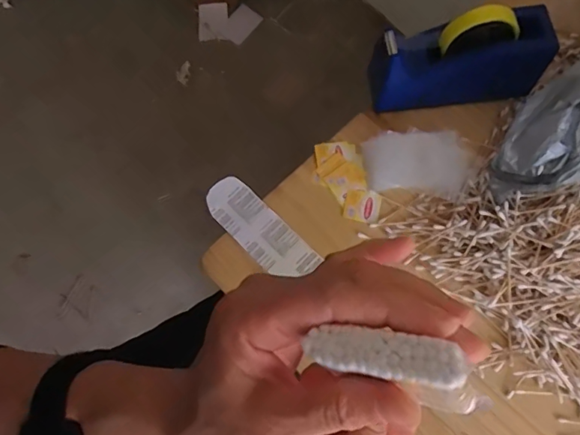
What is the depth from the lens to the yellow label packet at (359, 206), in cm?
59.8
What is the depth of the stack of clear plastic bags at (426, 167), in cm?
59.8
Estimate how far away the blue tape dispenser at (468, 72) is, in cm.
58.0
